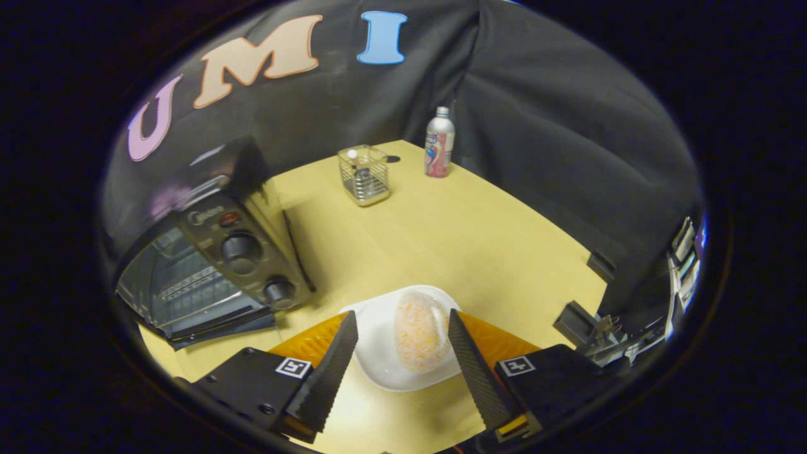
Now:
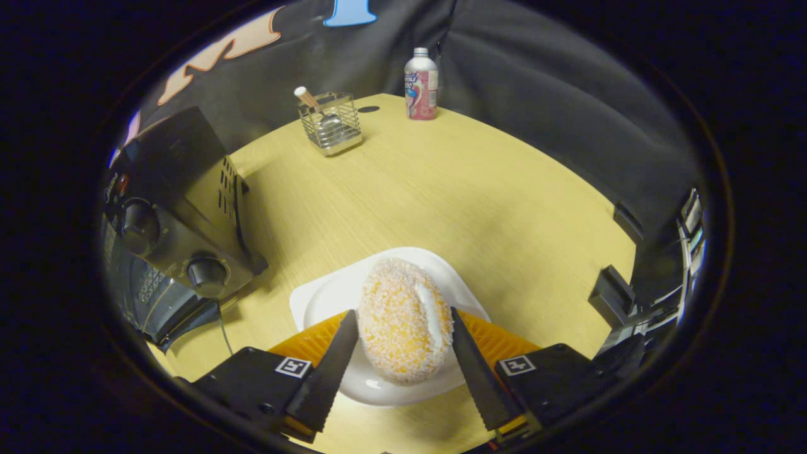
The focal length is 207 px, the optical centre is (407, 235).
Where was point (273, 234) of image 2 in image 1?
[319, 267]
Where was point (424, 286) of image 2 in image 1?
[436, 308]
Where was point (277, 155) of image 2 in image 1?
[313, 195]
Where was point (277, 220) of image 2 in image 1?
[321, 255]
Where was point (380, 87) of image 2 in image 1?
[400, 133]
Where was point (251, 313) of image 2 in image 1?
[298, 323]
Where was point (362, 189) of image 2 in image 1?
[391, 239]
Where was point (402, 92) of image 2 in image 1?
[420, 144]
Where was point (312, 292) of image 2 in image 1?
[355, 312]
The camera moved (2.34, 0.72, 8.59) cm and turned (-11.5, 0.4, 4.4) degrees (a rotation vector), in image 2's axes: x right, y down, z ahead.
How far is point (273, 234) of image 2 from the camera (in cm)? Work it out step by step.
In image 1: (319, 267)
Lens distortion: too large to triangulate
Estimated depth ≈ 20.4 cm
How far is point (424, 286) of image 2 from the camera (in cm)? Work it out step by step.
In image 1: (436, 308)
Lens distortion: too large to triangulate
Estimated depth ≈ 12.0 cm
